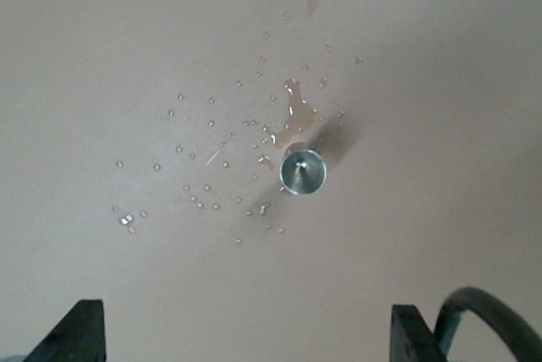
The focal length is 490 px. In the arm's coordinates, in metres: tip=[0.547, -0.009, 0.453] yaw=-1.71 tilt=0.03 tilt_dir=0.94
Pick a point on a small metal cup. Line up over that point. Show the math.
Small metal cup: at (304, 170)
Spot straight below the gripper: (280, 165)
Offset right in the image ≈ 0.028 m
Offset up in the image ≈ 0.007 m
Image right, in the arm's axes = (cos(yaw), sin(yaw)) = (cos(-1.71), sin(-1.71)) = (-0.139, -0.990)
Image up, in the arm's axes = (-sin(yaw), cos(yaw)) = (0.990, -0.139)
Move = offset right · image right + offset up · image up = 0.028 · (-0.139, -0.990) + 0.007 · (0.990, -0.139) = (0.003, -0.029) m
Target = tip + move = (0.547, -0.009) + (0.003, -0.029) = (0.550, -0.038) m
Distance to move = √(0.003² + (-0.029)²) = 0.029 m
Already lined up (within 0.02 m)? 0.029 ≥ 0.02, so no
